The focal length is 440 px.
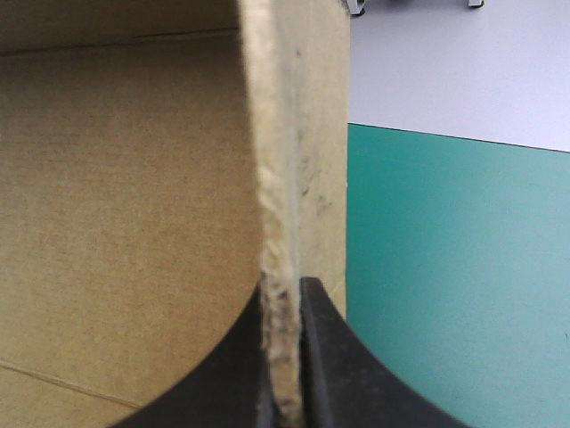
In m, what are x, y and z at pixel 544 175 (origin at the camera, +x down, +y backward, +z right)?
(-0.021, -0.508, 0.298)

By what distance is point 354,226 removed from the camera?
569 millimetres

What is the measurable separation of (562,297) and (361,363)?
0.447m

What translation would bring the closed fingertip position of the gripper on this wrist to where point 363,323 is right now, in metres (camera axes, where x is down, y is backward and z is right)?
(0.113, -0.372, 0.088)

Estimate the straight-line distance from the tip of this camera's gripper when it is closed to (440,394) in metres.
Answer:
0.378

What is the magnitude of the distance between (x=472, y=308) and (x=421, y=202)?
0.466 ft

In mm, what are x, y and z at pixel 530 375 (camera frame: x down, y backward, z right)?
(169, -410, 228)

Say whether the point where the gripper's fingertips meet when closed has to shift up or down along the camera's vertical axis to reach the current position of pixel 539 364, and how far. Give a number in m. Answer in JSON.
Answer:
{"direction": "down", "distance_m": 0.127}

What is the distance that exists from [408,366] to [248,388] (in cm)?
43.2

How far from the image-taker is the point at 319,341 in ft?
0.282

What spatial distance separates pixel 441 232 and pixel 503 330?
0.408 ft

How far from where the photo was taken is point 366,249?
54.4 cm

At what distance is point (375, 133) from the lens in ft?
2.105

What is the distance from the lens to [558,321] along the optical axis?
0.426 metres

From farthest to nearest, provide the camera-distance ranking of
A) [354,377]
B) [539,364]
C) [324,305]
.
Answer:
[539,364] > [324,305] > [354,377]

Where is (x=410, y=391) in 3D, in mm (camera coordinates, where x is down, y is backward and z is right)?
(32, -71, 20)

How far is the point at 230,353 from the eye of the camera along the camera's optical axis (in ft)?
0.266

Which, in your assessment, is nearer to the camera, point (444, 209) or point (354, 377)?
point (354, 377)

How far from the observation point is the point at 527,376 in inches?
16.16

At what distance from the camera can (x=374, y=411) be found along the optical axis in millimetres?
63

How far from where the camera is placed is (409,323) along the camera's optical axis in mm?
477

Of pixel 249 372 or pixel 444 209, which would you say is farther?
pixel 444 209

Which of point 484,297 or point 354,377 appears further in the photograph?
point 484,297

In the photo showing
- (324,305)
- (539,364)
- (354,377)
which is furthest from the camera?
(539,364)

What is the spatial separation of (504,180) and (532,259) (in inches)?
4.05

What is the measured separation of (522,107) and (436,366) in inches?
13.72

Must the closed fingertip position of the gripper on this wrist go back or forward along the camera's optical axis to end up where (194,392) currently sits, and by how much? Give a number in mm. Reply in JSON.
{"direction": "back", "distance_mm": 54}
